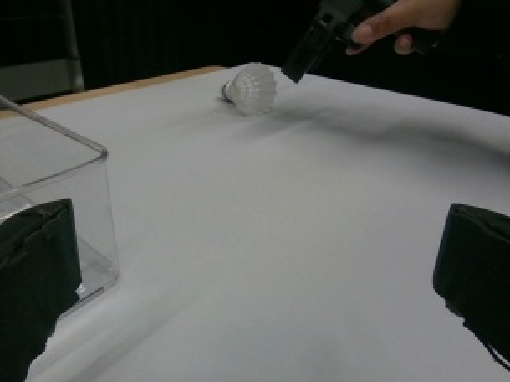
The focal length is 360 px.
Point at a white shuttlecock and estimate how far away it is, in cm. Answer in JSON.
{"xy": [249, 89], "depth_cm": 46.5}
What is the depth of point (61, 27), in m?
1.388
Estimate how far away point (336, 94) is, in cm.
56.4
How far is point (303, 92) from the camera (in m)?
0.552
